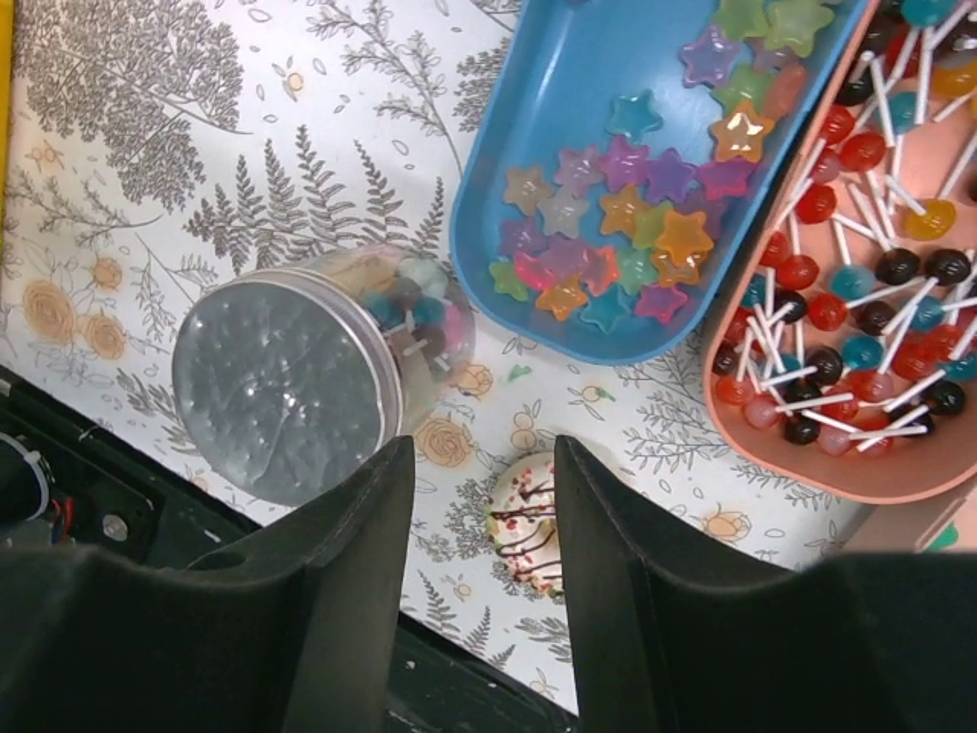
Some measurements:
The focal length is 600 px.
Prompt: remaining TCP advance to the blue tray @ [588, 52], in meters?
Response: approximately 0.166 meters

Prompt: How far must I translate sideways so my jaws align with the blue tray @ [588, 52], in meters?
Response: right 0.040 meters

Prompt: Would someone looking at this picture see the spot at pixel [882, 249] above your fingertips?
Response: yes

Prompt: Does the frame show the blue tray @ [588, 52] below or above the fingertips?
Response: above

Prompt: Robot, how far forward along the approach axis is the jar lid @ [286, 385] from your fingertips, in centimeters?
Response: approximately 4.6 centimeters

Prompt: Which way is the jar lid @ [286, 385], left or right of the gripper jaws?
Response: left

